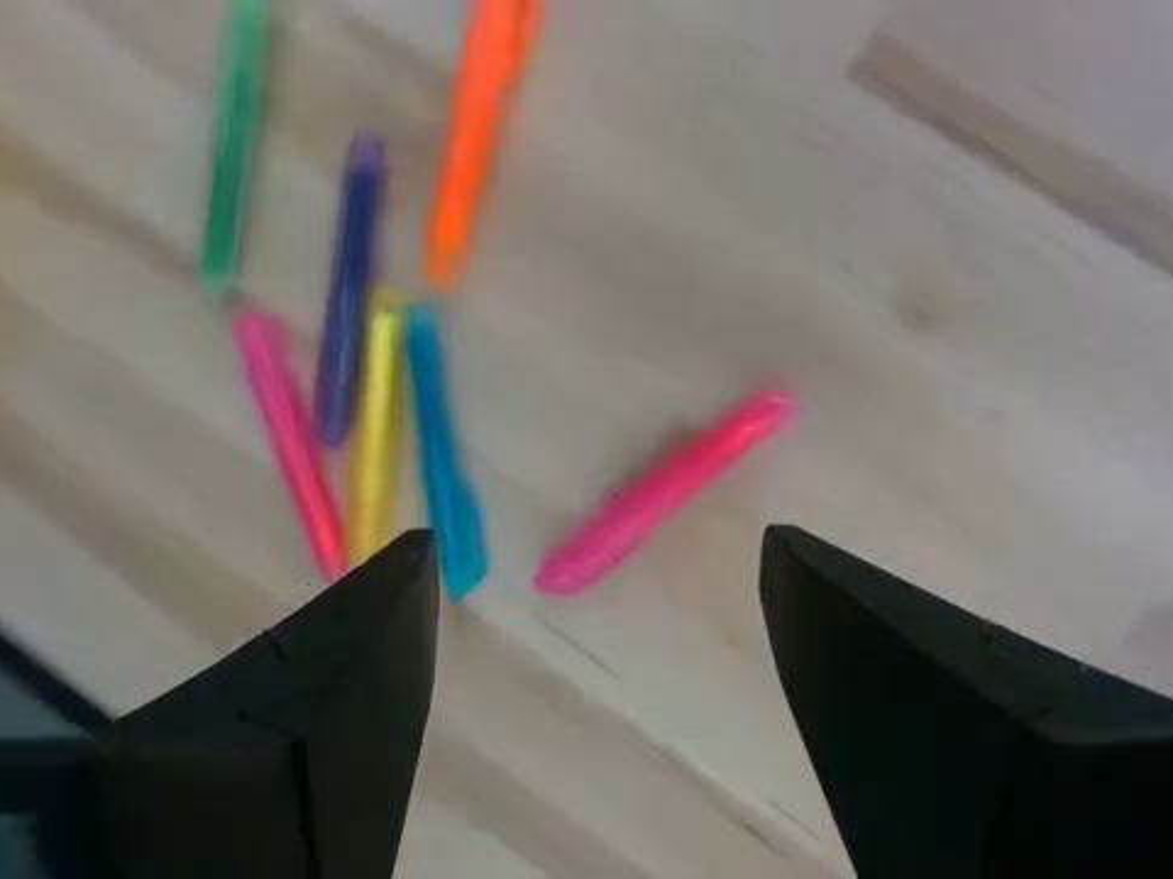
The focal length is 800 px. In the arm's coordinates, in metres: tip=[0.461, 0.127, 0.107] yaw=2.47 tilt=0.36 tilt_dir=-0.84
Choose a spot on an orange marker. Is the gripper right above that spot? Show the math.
Orange marker: pixel (482, 106)
Where the gripper would land: (728, 390)
Error right in the picture ≈ -0.065 m
Error up in the picture ≈ 0.070 m
Picture right, in the arm's axes = (cos(yaw), sin(yaw)) = (cos(2.47), sin(2.47)) = (-0.783, 0.622)
Picture up, in the arm's axes = (-sin(yaw), cos(yaw)) = (-0.622, -0.783)
Move = error right * picture right + error up * picture up = -0.065 * (-0.783, 0.622) + 0.070 * (-0.622, -0.783) = (0.007, -0.095) m
New position = tip + move = (0.461, 0.127) + (0.007, -0.095) = (0.468, 0.032) m
Distance to move = sqrt(0.007^2 + (-0.095)^2) = 0.095 m
Lined up (within 0.02 m)? 0.095 >= 0.02, so no
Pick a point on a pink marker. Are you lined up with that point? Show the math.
Pink marker: pixel (668, 487)
Where the gripper would land: (728, 390)
Error right in the picture ≈ -0.012 m
Error up in the picture ≈ -0.026 m
Picture right, in the arm's axes = (cos(yaw), sin(yaw)) = (cos(2.47), sin(2.47)) = (-0.783, 0.622)
Picture up, in the arm's axes = (-sin(yaw), cos(yaw)) = (-0.622, -0.783)
Move = error right * picture right + error up * picture up = -0.012 * (-0.783, 0.622) + (-0.026) * (-0.622, -0.783) = (0.026, 0.013) m
New position = tip + move = (0.461, 0.127) + (0.026, 0.013) = (0.487, 0.140) m
Distance to move = sqrt(0.026^2 + 0.013^2) = 0.029 m
Lined up (within 0.02 m)? 0.029 >= 0.02, so no
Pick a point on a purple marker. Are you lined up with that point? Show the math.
Purple marker: pixel (362, 159)
Where the gripper would land: (728, 390)
Error right in the picture ≈ -0.102 m
Error up in the picture ≈ 0.057 m
Picture right, in the arm's axes = (cos(yaw), sin(yaw)) = (cos(2.47), sin(2.47)) = (-0.783, 0.622)
Picture up, in the arm's axes = (-sin(yaw), cos(yaw)) = (-0.622, -0.783)
Move = error right * picture right + error up * picture up = -0.102 * (-0.783, 0.622) + 0.057 * (-0.622, -0.783) = (0.044, -0.108) m
New position = tip + move = (0.461, 0.127) + (0.044, -0.108) = (0.505, 0.019) m
Distance to move = sqrt(0.044^2 + (-0.108)^2) = 0.117 m
Lined up (within 0.02 m)? 0.117 >= 0.02, so no
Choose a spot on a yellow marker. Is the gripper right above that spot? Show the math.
Yellow marker: pixel (380, 430)
Where the gripper would land: (728, 390)
Error right in the picture ≈ -0.098 m
Error up in the picture ≈ -0.019 m
Picture right, in the arm's axes = (cos(yaw), sin(yaw)) = (cos(2.47), sin(2.47)) = (-0.783, 0.622)
Picture up, in the arm's axes = (-sin(yaw), cos(yaw)) = (-0.622, -0.783)
Move = error right * picture right + error up * picture up = -0.098 * (-0.783, 0.622) + (-0.019) * (-0.622, -0.783) = (0.089, -0.046) m
New position = tip + move = (0.461, 0.127) + (0.089, -0.046) = (0.550, 0.081) m
Distance to move = sqrt(0.089^2 + (-0.046)^2) = 0.100 m
Lined up (within 0.02 m)? 0.100 >= 0.02, so no
